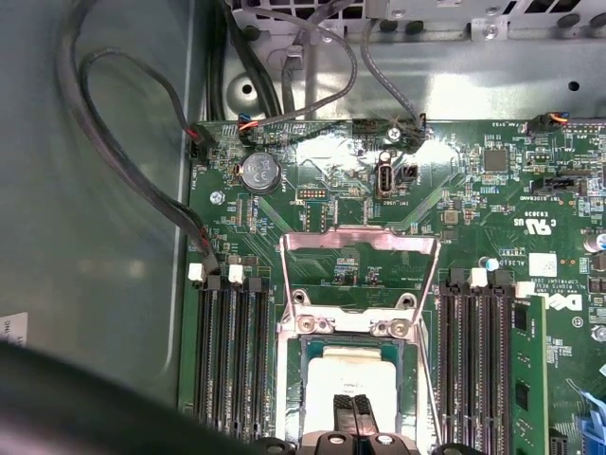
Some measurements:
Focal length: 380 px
Prompt: The cpu cover @ (360, 236) — depth in millimetres? Reply in plain English.
Response: Roughly 194 mm.

Prompt: Estimate the real-world distance between the point at (379, 376) and the cpu cover @ (360, 236). Measure in millimetres. Reply in plain English.
Response: Roughly 69 mm.

Prompt: I want to know how far the point at (560, 265) is from the camera. Measure in millimetres. Reply in plain English.
Response: It's about 186 mm away.

Prompt: quick check: the point at (122, 81) or the point at (160, 106) closer to cam? Reply in plain English.
Response: The point at (122, 81).

Prompt: From this vantage point, how far off is the point at (175, 295) in millimetres? Reply in plain English.
Response: Estimated at 197 mm.

